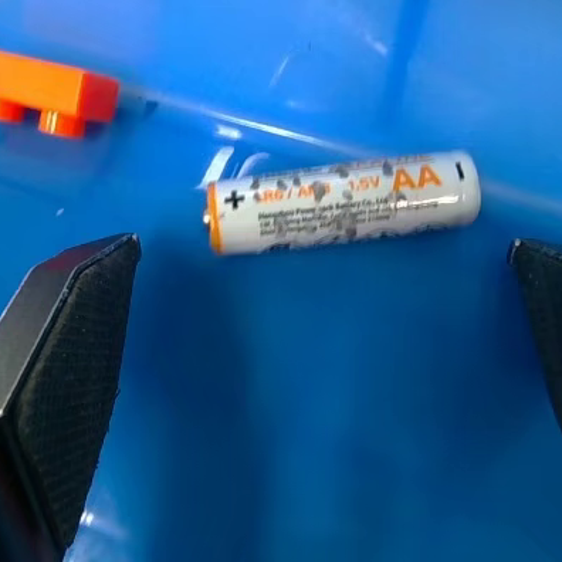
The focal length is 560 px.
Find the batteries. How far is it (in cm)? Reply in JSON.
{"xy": [341, 203], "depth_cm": 9.7}
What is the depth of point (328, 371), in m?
0.10
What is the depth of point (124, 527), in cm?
8.9
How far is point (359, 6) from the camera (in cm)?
8.8
